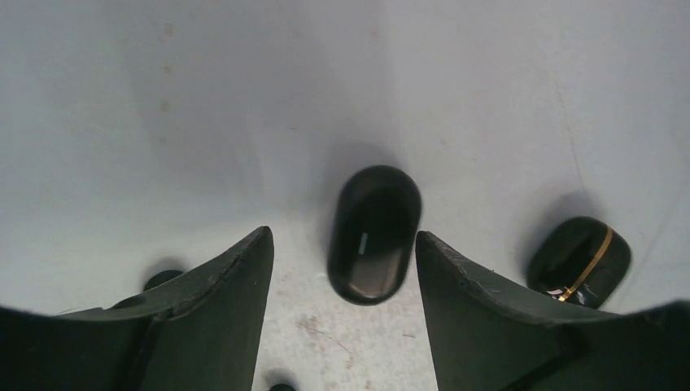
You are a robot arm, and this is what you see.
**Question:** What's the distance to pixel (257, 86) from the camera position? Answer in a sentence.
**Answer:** The camera is 6.1 inches from pixel (257, 86).

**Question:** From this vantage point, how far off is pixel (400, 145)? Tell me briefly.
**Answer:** Looks like 6.7 inches.

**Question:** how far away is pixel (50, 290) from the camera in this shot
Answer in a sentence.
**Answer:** I'd estimate 6.3 inches.

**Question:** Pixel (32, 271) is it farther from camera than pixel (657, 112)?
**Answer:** No.

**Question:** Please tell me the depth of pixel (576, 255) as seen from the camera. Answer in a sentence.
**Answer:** It's 6.8 inches away.

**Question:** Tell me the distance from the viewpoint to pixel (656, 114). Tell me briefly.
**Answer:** 7.3 inches from the camera.

